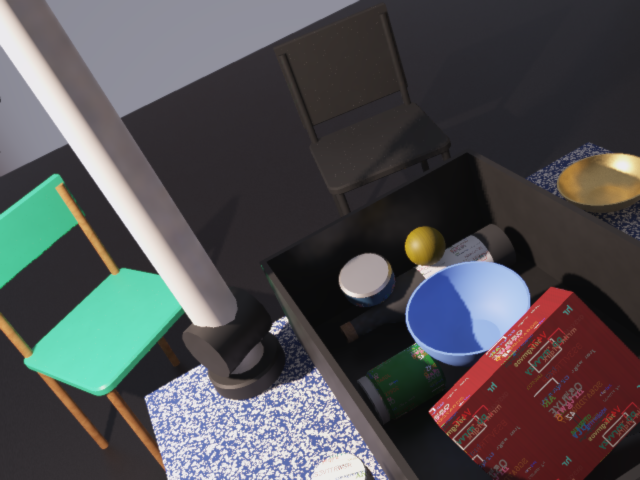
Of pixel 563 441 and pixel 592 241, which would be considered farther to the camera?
pixel 592 241

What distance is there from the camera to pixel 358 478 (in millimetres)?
759

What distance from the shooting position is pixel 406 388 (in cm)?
88.4

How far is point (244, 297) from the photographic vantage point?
103.8 cm

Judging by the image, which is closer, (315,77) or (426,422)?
(426,422)

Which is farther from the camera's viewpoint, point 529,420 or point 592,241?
point 592,241

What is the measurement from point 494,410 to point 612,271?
0.982ft

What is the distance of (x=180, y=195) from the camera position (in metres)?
3.60

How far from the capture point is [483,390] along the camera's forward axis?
0.70 metres

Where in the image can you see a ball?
(425, 246)

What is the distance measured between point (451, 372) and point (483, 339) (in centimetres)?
7.4

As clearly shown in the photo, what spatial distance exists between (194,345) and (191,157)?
306.6 centimetres

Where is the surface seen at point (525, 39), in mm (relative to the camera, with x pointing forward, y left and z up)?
(3725, -1163, 1135)

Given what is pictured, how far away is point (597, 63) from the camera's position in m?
3.23

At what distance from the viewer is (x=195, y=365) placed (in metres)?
2.43

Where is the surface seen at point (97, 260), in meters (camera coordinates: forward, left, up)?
(3.326, 1.125, -0.104)

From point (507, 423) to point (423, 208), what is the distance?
478mm

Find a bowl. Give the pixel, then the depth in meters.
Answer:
(466,310), 0.964 meters

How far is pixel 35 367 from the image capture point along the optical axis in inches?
76.47
